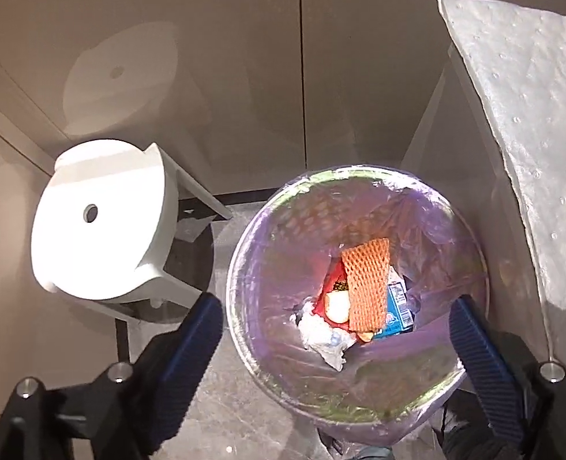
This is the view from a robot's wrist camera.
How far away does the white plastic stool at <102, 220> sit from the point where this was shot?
0.530 m.

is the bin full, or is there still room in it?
there's still plenty of room, with just a few bits of rubbish at the bottom.

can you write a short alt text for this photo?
gripper above a lined bin beside a white stool

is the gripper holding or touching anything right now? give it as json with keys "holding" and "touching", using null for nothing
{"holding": null, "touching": null}

